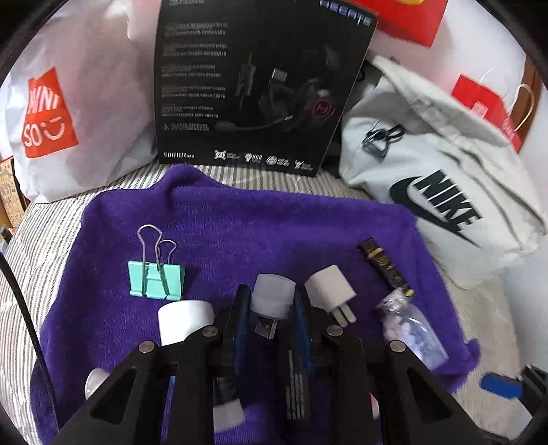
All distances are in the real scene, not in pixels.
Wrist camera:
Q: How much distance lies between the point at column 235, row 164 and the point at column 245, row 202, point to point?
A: about 9.8 centimetres
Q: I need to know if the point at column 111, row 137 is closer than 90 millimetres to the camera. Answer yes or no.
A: no
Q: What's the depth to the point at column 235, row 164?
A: about 24.8 centimetres
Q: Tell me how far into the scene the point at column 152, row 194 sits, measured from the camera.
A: about 14.8 centimetres
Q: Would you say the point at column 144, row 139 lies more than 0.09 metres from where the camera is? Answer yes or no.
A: yes
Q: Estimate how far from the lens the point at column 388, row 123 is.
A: about 20.0 centimetres
